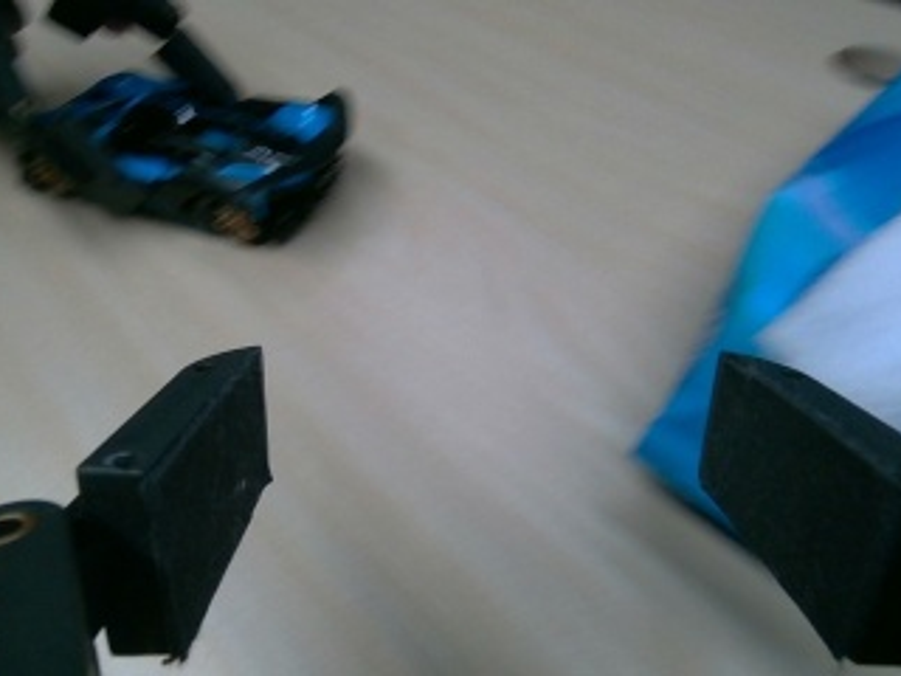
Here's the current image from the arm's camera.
What does the car measure lengthwise?
Options: 4.5 in | 2.5 in | 1.4 in
4.5 in
